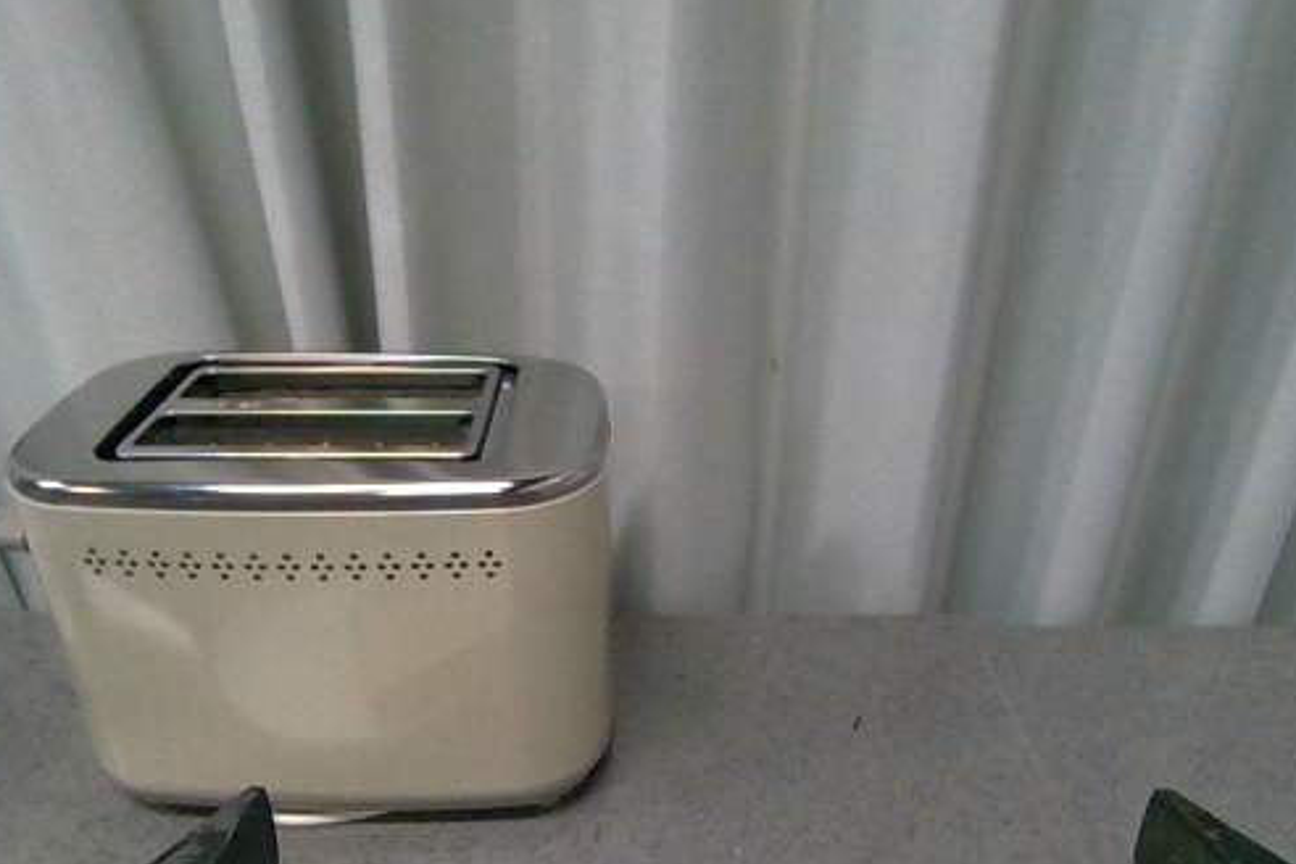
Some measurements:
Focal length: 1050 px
1. Is the breadth of the toaster smaller than 40 centimetres? (yes/no)
Yes.
